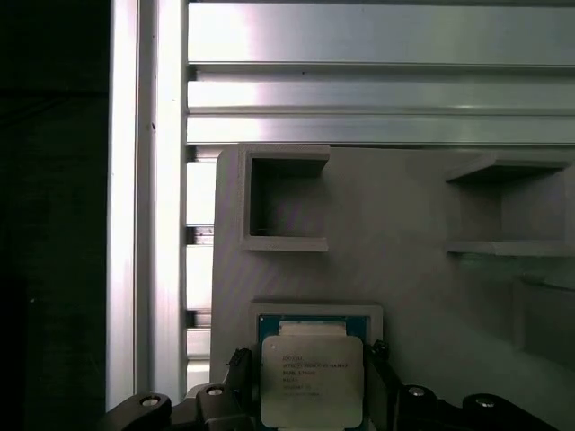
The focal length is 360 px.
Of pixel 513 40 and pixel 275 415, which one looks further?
pixel 513 40

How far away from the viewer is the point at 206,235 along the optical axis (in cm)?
17.3

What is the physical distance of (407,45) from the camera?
0.18 meters

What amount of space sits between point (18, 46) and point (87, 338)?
0.86 m

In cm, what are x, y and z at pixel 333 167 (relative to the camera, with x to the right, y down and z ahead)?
(2.2, -2.5, 16.9)

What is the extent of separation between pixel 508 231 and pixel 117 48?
206 millimetres

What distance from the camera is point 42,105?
3.316 feet

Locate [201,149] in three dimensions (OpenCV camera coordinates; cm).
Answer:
(-4.2, -3.5, 17.5)

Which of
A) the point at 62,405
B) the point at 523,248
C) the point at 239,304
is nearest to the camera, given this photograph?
the point at 523,248

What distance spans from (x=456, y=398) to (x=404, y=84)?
0.15 m

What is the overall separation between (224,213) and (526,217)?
13.2 cm

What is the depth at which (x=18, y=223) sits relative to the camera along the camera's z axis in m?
1.00

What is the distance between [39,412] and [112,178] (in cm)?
114.8

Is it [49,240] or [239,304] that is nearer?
[239,304]

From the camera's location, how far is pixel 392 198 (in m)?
0.17

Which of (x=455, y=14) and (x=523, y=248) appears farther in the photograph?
(x=455, y=14)

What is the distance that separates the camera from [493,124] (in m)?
0.18

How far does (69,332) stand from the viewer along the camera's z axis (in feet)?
3.23

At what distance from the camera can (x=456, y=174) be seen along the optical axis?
0.518 ft

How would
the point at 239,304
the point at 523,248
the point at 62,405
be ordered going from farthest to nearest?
the point at 62,405 > the point at 239,304 > the point at 523,248

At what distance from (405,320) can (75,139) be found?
110.7cm

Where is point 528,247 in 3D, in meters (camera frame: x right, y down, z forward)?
(0.088, 0.010, 0.128)

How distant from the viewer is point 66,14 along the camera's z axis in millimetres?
1020
